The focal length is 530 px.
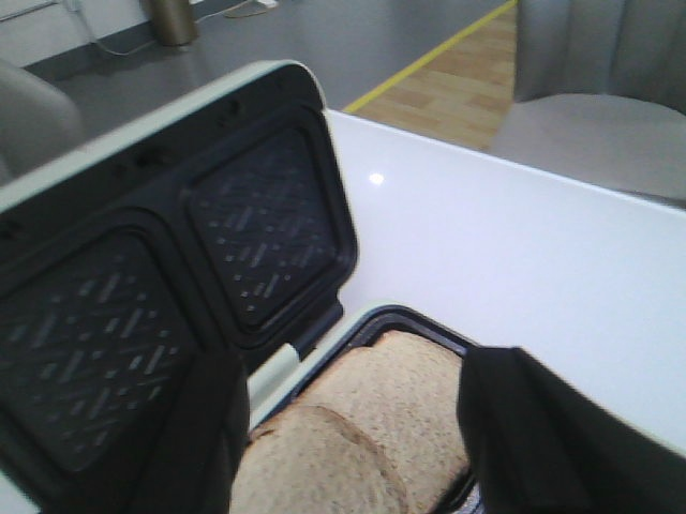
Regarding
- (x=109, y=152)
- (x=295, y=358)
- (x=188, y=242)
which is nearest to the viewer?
(x=109, y=152)

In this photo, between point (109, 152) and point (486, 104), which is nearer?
point (109, 152)

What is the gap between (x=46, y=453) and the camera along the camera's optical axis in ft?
0.855

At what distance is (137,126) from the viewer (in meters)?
0.253

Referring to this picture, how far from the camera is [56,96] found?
889mm

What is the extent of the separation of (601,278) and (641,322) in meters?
0.055

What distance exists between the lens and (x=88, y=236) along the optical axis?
0.244 m

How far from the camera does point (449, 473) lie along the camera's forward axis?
11.34 inches

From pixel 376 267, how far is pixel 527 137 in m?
0.870

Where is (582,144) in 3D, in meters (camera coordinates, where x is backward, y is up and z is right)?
(-1.198, 0.227, 0.546)

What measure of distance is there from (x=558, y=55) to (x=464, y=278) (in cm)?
103.3

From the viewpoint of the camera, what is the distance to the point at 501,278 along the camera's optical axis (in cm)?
49.3

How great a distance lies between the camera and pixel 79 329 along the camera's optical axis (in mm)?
258

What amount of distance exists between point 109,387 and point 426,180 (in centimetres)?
43.9

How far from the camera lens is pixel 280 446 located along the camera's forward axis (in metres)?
0.292

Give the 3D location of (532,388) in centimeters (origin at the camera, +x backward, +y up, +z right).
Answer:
(-9.1, -2.5, 3.3)

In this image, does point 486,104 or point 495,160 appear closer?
point 495,160

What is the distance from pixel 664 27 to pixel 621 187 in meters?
0.423

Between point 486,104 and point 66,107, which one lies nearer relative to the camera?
point 66,107

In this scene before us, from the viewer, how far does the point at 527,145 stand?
121.7cm

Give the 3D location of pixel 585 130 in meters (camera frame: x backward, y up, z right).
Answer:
(-1.238, 0.267, 0.572)

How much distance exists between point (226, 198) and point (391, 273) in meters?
0.248

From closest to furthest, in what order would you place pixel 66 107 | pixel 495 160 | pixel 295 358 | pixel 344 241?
pixel 295 358 < pixel 344 241 < pixel 495 160 < pixel 66 107
